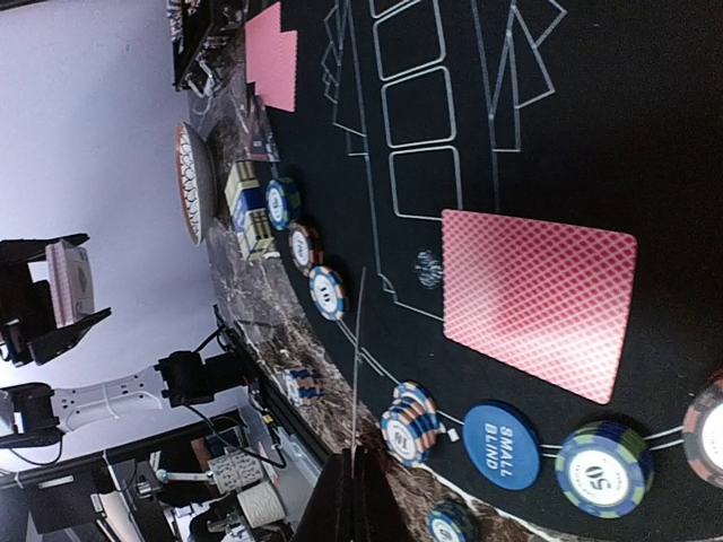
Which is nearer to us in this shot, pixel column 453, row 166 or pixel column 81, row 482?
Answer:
pixel column 453, row 166
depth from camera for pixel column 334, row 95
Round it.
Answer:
approx. 9 inches
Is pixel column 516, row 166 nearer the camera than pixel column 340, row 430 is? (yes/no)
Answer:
yes
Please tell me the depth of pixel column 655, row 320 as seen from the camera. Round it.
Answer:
approx. 4 inches
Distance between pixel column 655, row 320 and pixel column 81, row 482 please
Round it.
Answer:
approx. 45 inches
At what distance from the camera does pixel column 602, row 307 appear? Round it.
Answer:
approx. 4 inches
